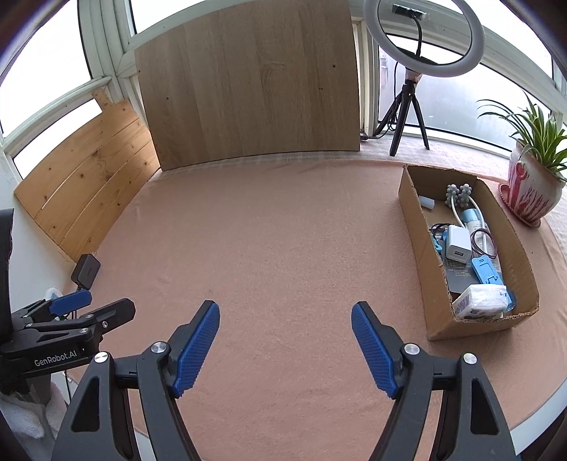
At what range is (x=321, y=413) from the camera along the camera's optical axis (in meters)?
0.163

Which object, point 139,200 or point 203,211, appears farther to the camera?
point 139,200

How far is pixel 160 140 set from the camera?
1.576 ft

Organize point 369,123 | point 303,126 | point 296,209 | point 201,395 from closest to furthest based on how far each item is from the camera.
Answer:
point 201,395, point 296,209, point 303,126, point 369,123

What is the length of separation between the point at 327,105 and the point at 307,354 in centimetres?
46.1

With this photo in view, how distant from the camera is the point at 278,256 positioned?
0.292 meters

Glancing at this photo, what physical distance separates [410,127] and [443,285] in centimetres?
55.3

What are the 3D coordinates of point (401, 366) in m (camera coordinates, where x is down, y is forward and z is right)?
(0.044, 0.063, 0.042)

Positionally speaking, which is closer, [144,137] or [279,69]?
[279,69]

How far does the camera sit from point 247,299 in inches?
10.13

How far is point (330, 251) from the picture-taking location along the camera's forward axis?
0.286 metres

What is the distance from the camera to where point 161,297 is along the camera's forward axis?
0.895 feet

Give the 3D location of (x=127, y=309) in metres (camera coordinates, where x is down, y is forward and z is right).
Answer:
(0.051, 0.137, -0.127)

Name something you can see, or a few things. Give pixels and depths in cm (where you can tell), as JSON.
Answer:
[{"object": "potted plant", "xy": [532, 187]}, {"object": "tripod", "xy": [405, 101], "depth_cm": 35.4}, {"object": "cardboard box", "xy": [418, 220], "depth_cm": 23.6}, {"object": "pale blue tube", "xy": [473, 216]}, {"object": "white charger plug", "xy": [458, 246], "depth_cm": 20.2}, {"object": "big pale wooden board", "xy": [247, 88], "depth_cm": 38.7}]

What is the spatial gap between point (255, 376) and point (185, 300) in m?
0.138

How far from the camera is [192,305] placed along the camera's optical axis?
25.9 cm

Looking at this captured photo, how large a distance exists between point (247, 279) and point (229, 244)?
7.2 centimetres

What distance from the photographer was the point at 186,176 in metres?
0.491
